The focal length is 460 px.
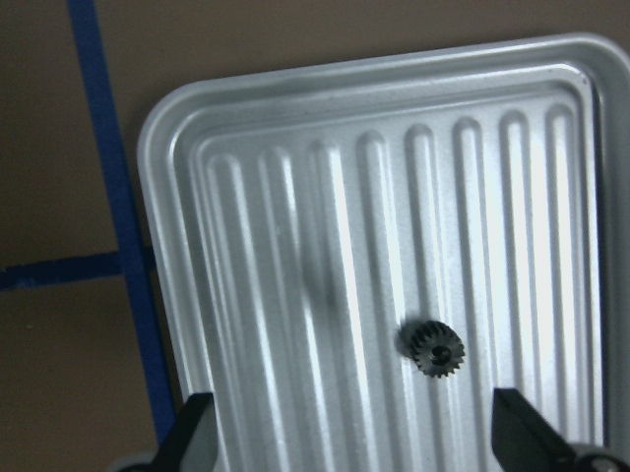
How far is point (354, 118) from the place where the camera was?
18.6 centimetres

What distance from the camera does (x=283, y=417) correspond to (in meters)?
0.203

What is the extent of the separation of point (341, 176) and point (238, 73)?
0.058m

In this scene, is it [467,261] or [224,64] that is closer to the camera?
[224,64]

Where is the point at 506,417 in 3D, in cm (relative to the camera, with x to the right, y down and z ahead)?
(5.6, 5.3, 13.4)

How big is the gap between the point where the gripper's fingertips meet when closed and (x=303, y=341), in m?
0.044

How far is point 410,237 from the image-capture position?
0.196 m

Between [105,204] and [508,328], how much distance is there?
18.1 cm

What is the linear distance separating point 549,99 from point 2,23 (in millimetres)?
219

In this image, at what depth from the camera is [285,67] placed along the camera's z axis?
7.16 inches

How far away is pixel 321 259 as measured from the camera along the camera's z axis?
7.64 inches

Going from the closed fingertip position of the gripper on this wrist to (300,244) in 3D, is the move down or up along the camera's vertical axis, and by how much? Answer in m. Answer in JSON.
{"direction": "up", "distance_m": 0.054}

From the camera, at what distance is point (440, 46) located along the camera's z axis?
0.186 metres

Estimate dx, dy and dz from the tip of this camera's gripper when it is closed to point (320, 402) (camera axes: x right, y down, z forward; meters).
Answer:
(-0.010, 0.017, 0.044)

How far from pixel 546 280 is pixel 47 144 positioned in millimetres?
218

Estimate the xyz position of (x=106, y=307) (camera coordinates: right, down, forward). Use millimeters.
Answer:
(-87, 30, 190)

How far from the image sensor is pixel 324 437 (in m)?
0.206

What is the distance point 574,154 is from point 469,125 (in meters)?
0.049

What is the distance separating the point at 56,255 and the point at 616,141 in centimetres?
23.8

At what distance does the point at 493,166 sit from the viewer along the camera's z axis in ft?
0.637

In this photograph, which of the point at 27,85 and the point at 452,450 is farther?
the point at 452,450

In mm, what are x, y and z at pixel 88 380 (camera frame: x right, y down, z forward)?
(-97, 61, 194)

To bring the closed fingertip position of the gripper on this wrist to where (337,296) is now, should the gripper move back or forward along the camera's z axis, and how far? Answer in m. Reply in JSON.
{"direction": "forward", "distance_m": 0.037}

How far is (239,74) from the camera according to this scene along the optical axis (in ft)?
0.594
